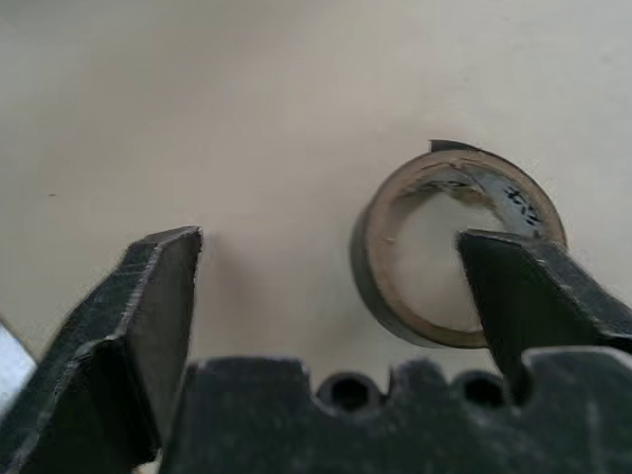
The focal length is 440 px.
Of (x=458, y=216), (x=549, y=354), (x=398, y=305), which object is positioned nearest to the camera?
(x=549, y=354)

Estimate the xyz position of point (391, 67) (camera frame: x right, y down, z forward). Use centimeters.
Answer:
(2.3, -5.2, 13.5)

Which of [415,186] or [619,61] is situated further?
[619,61]

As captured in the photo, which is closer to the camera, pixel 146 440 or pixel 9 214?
pixel 146 440

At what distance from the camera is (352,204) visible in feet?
0.399

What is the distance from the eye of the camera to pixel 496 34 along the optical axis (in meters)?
0.143

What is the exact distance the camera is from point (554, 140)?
0.135 metres

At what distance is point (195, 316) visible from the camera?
0.108 metres

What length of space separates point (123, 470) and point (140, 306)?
0.074 ft

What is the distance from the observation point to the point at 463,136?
0.432 ft

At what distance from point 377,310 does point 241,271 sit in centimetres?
3.6

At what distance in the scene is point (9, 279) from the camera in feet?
0.345

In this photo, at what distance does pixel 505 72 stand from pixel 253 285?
0.103 m

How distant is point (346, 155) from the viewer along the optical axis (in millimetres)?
125

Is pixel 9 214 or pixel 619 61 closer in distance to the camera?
pixel 9 214

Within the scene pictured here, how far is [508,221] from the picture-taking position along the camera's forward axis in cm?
12.2

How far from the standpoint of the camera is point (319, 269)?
116 millimetres

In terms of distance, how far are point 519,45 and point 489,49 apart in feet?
0.035

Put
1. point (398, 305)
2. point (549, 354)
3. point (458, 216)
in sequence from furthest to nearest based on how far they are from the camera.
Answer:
1. point (458, 216)
2. point (398, 305)
3. point (549, 354)

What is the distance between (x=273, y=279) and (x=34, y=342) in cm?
5.9

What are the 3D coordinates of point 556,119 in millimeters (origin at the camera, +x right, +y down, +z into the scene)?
(74, -36, 137)

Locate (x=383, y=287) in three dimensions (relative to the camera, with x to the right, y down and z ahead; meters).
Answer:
(0.016, 0.011, 0.102)

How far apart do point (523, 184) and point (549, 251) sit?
0.131 ft
